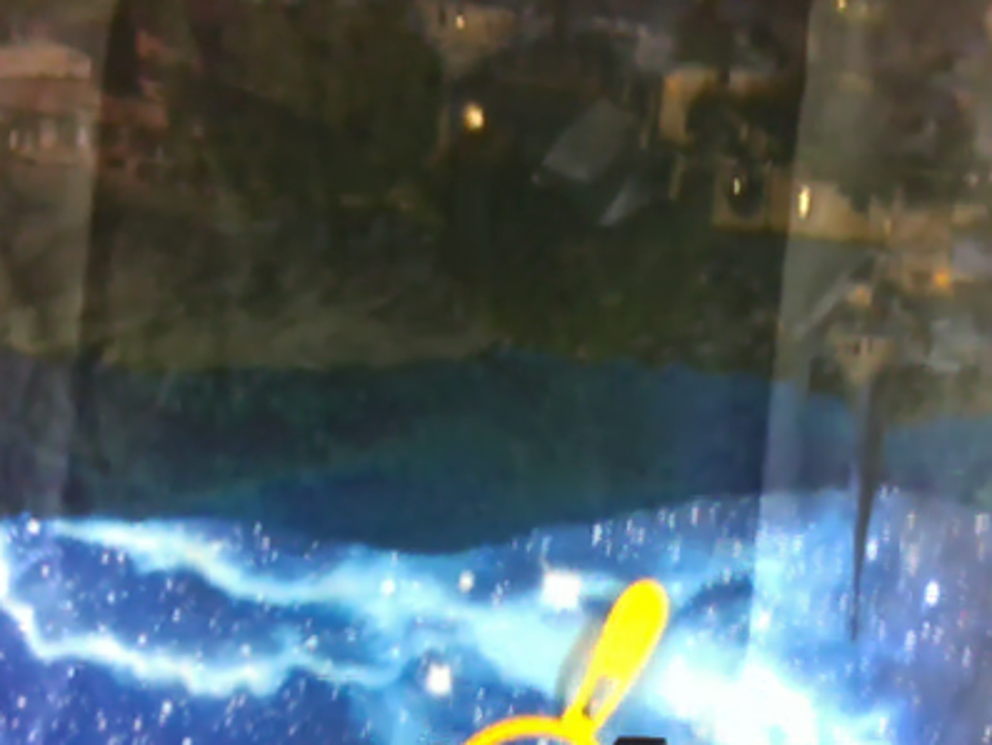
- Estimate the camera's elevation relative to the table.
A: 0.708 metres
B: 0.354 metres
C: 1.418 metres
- B
